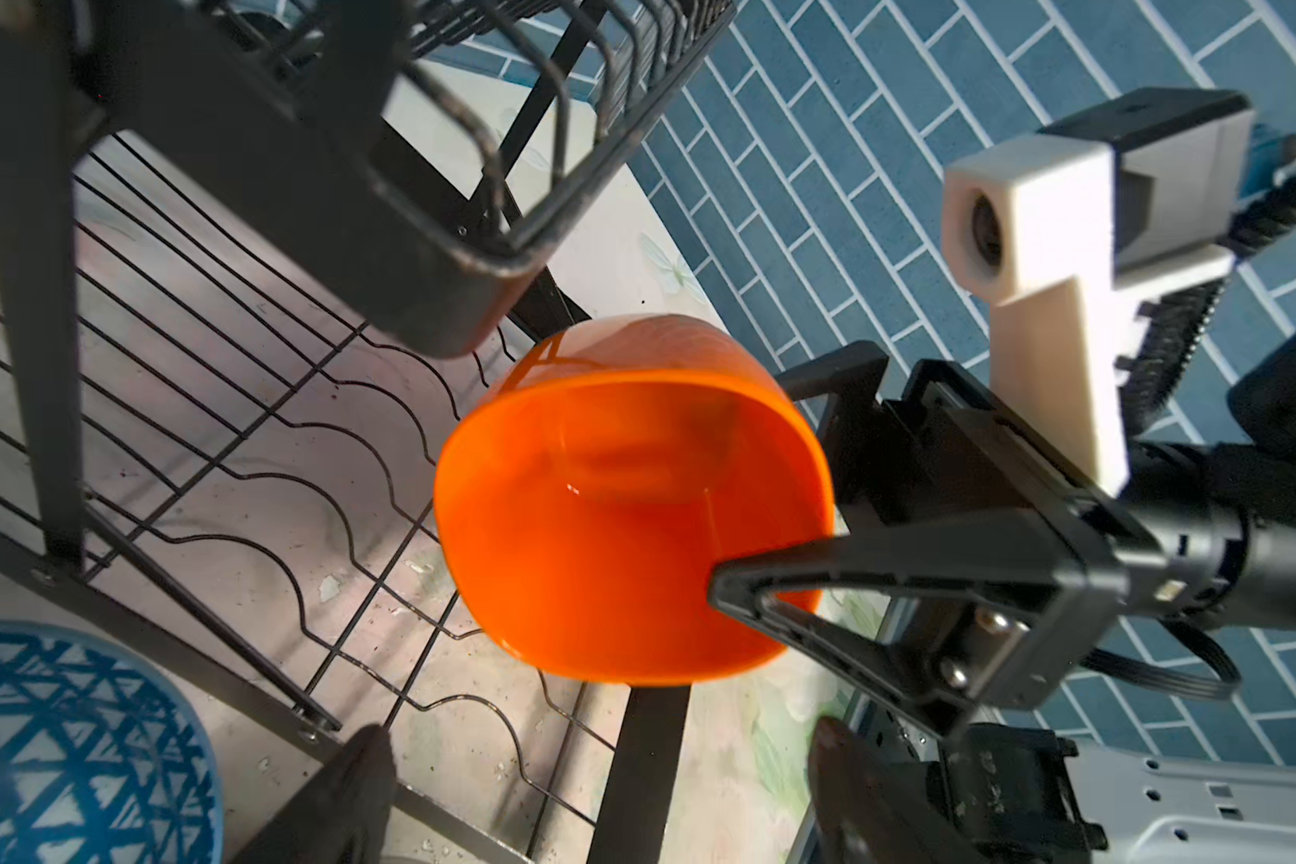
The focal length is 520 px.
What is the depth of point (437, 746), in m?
0.264
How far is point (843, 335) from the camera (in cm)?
61.9
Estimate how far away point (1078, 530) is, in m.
0.116
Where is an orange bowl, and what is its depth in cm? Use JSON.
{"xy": [577, 534], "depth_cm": 18.5}
